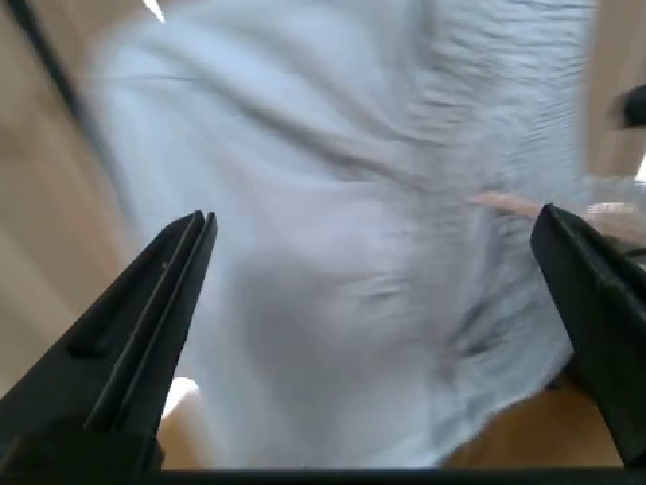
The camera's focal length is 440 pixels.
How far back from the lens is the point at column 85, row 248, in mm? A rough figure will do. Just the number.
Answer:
887
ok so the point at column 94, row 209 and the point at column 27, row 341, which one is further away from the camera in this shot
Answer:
point at column 27, row 341
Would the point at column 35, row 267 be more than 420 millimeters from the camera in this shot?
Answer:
Yes.
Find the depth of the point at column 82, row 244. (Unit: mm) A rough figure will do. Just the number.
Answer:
878
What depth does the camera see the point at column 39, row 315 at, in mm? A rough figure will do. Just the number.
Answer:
954
